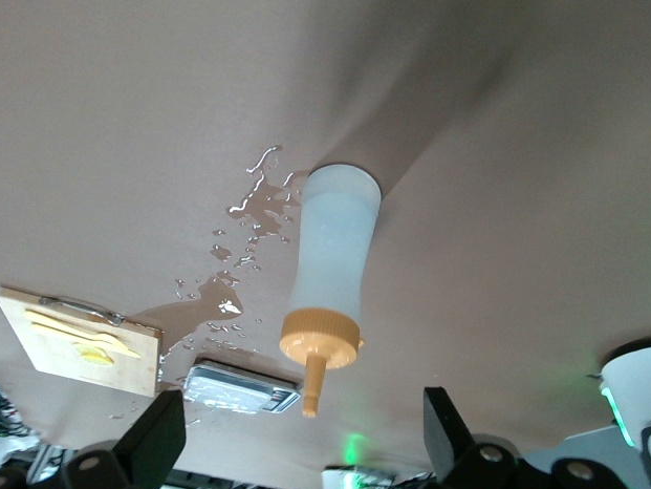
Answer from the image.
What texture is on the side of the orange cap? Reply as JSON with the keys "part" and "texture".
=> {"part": "orange cap", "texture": "vertical ridges"}
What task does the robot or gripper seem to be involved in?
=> Possibly cleaning up a liquid spill
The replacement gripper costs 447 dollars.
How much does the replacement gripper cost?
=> The replacement gripper costs 447 dollars.
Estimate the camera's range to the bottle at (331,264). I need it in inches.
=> roughly 12 inches
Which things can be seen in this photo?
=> There is a squeeze bottle with an orange cap, spilled liquid, a wooden board with utensils on it, a clear shiny packet or case, a white object with a green light, and black gripper fingers.
